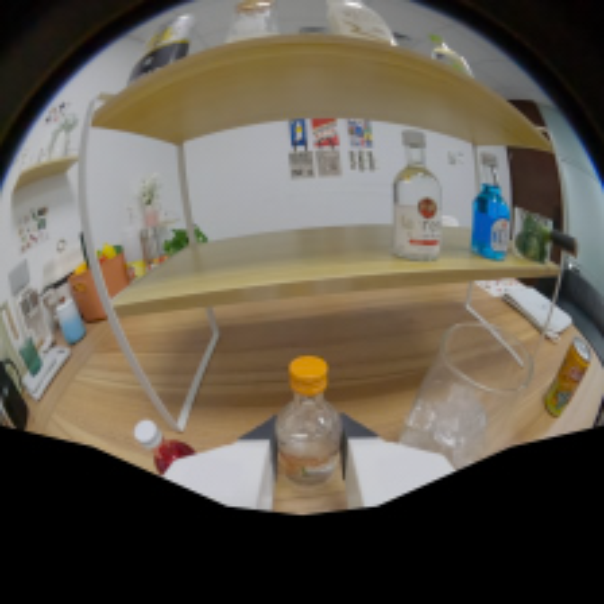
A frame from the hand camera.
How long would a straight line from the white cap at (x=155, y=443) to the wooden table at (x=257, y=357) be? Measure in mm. 223 millimetres
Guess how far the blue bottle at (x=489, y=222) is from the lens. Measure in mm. 141 millimetres
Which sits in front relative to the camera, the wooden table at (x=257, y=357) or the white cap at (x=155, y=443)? the white cap
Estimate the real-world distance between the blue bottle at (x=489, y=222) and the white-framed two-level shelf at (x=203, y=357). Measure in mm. 383 millimetres
